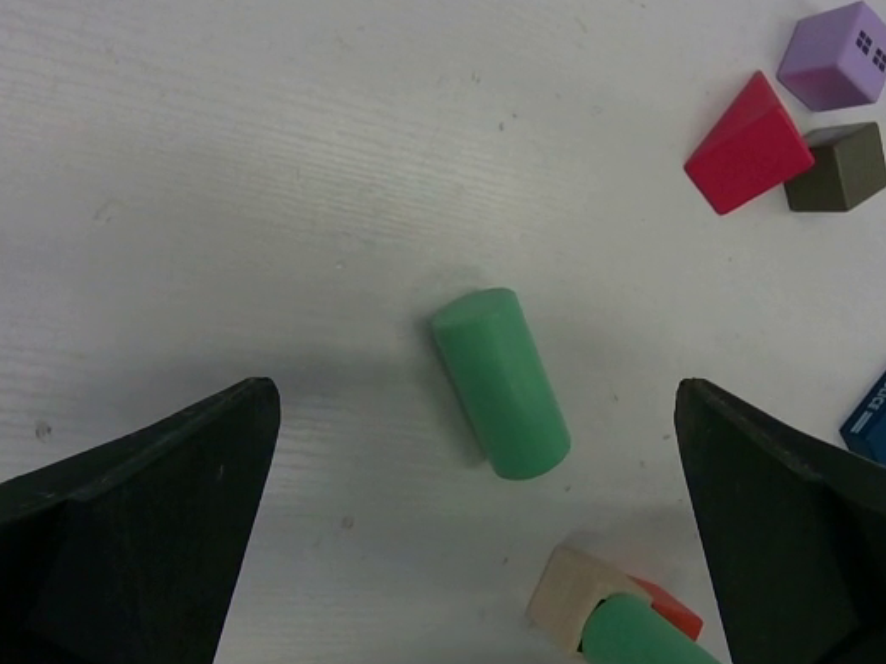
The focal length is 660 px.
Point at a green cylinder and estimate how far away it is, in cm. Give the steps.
Pixel: (486, 343)
Edges: (467, 296), (536, 476)
Size in pixels = sqrt((536 - 467)^2 + (476 - 296)^2) = 193 px
Physical size: about 6.3 cm
Depth = focal length * physical size / size in pixels = 660 * 6.3 / 193 = 21.5 cm
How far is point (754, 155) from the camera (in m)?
0.255
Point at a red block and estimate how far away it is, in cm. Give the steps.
Pixel: (754, 151)
Edges: (722, 117), (766, 191)
Size in pixels = sqrt((766 - 722)^2 + (191 - 117)^2) = 86 px
Physical size: about 3.4 cm
Depth = focal length * physical size / size in pixels = 660 * 3.4 / 86 = 26.1 cm
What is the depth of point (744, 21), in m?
0.268
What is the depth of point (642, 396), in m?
0.267
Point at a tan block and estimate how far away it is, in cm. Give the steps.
Pixel: (576, 581)
Edges: (546, 630), (611, 565)
Size in pixels = sqrt((611 - 546)^2 + (630 - 565)^2) = 92 px
Physical size: about 3.5 cm
Depth = focal length * physical size / size in pixels = 660 * 3.5 / 92 = 25.1 cm
